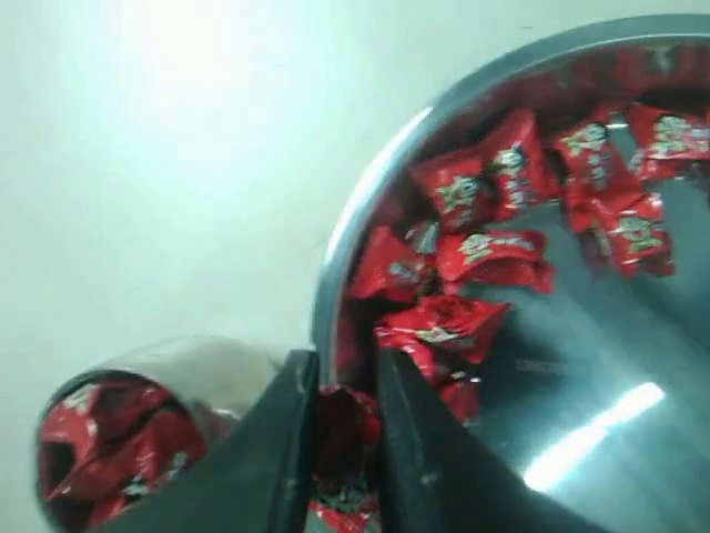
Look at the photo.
Report the depth value at the point at 317,81. Give it in cm. Number only.

24

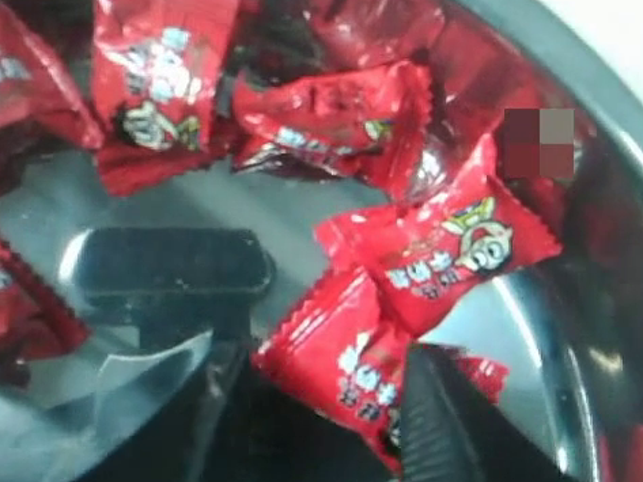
Report the depth value at the point at 382,174. Give it in cm. Number only.

13

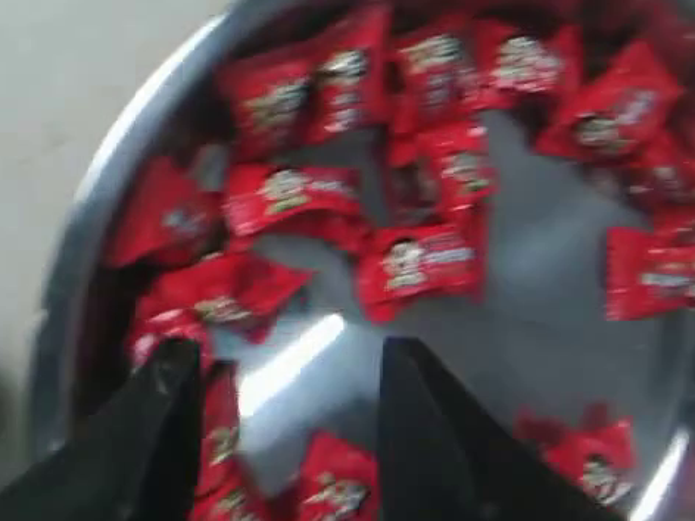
Report the depth value at the point at 374,408. Give it in cm. Number only.

23

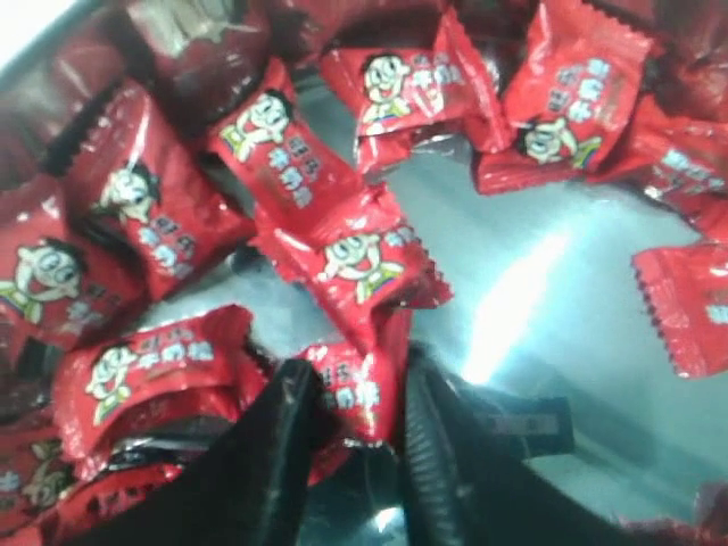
Report the depth value at the point at 17,440. Give it in cm. Number only.

11

